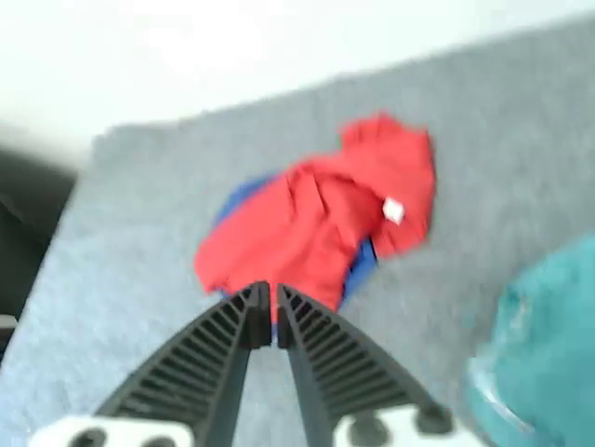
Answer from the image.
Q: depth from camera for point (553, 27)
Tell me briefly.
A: The scene depth at point (553, 27) is 381 mm.
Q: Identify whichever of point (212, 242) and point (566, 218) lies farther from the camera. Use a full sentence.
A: Between point (212, 242) and point (566, 218), the greater distance from the camera belongs to point (212, 242).
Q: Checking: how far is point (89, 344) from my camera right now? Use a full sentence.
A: In this image, the depth of point (89, 344) is roughly 372 mm.
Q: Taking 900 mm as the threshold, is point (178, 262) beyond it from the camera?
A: no
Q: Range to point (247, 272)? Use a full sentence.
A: In this image, the depth of point (247, 272) is roughly 344 mm.
